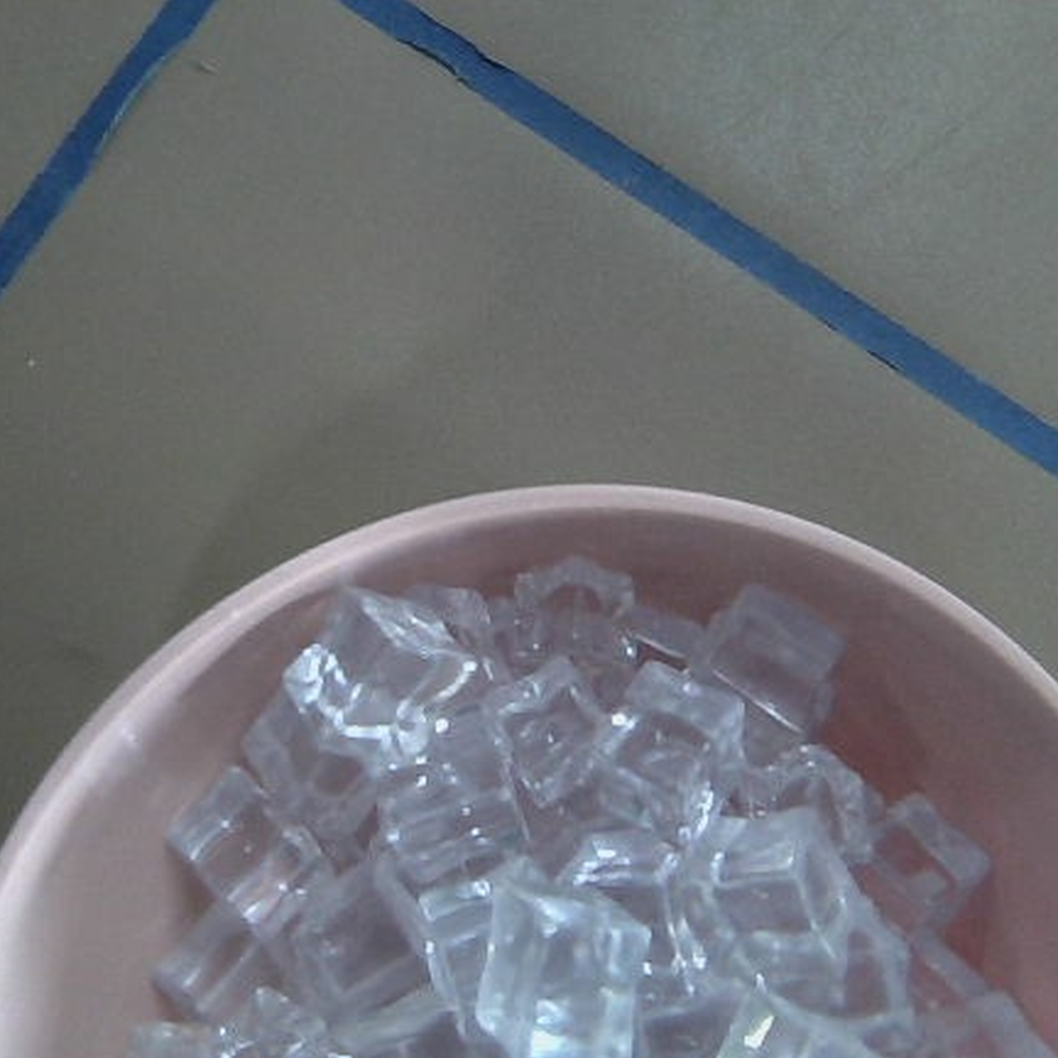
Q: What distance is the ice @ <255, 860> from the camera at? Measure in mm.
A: About 226 millimeters.
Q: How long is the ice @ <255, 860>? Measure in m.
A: About 0.029 meters.
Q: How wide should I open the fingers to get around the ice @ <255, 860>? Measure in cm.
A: About 1.9 centimeters.
